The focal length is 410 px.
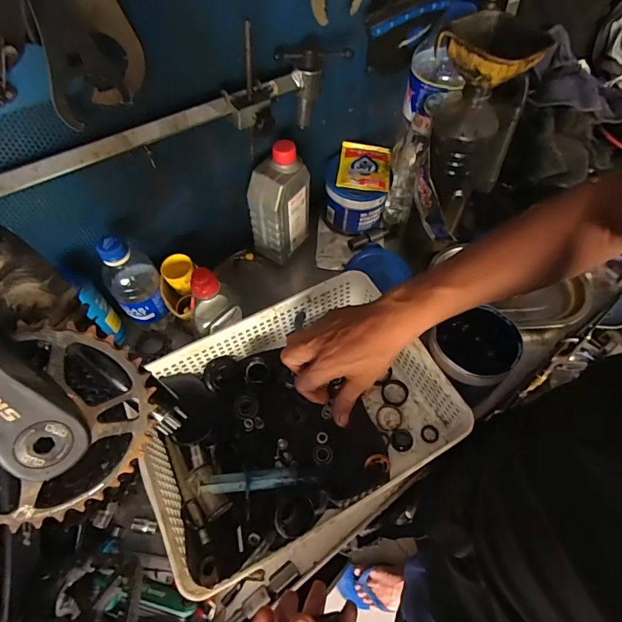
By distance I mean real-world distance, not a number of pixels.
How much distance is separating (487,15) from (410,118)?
0.136m

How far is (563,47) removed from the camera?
2.249 feet

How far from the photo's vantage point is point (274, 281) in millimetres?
675

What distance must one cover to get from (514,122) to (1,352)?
698mm

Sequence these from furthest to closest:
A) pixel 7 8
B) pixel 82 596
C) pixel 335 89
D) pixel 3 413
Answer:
pixel 335 89, pixel 82 596, pixel 7 8, pixel 3 413

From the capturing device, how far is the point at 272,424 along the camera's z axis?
0.517 metres

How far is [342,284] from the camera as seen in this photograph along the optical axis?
0.546 m

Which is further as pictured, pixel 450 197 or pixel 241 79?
pixel 450 197

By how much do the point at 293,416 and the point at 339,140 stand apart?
16.84 inches

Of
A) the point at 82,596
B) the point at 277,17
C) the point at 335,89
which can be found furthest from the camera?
the point at 335,89

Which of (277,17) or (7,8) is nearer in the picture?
(7,8)

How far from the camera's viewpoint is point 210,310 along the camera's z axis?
20.32 inches

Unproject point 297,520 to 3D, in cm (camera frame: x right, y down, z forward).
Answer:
(-1.4, 22.9, 44.7)

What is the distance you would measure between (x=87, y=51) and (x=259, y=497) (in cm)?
45.8

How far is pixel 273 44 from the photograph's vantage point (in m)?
0.456

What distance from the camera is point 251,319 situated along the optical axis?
51.1 cm

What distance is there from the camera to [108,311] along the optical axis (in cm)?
52.5

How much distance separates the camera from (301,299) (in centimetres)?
53.0

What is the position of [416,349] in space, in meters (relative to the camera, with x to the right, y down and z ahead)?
(0.124, 0.046, 0.479)

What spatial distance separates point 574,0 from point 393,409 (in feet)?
2.293

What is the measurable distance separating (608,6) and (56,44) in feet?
2.999

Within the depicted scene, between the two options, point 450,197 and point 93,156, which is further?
point 450,197

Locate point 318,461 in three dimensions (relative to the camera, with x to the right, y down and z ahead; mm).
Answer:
(9, 179, 484)
